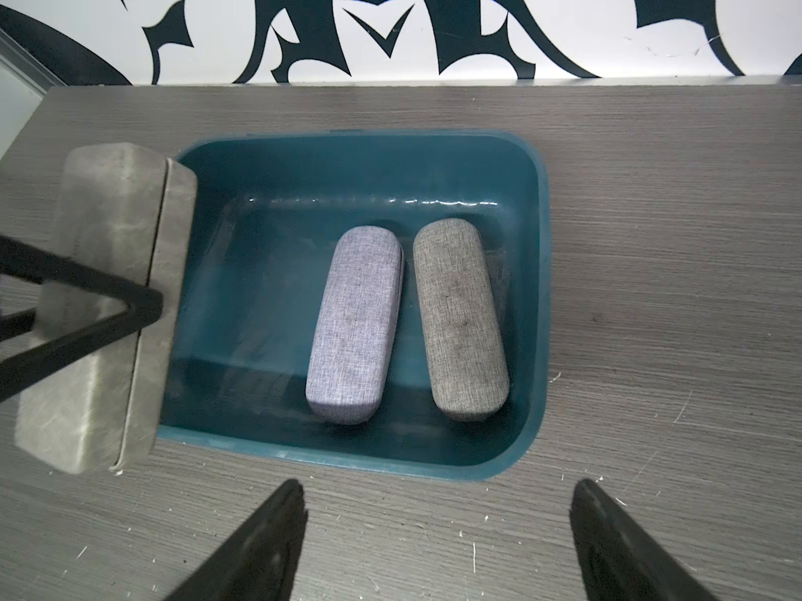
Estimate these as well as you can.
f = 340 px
(1) The gripper needs to line up with the dark teal tray at (285, 191); what side-to-side move does that take, in centimeters? Answer in JSON. Count right as positive.
Solution: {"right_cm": -17.5}
(2) Measured only along the gripper's pointing direction, how far away from the fingertips is the dark teal tray at (285, 191), in centimeters? Answer in JSON.
Solution: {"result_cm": 30.3}
(3) From the end effector's own viewpoint, up or down to point at the dark teal tray at (285, 191)? Answer in JSON.
Solution: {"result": "up"}
